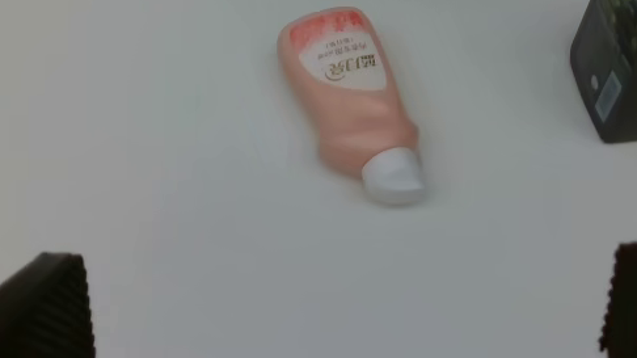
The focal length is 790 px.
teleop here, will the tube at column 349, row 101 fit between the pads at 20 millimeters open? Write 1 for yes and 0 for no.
0
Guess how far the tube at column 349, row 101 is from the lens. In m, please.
0.400
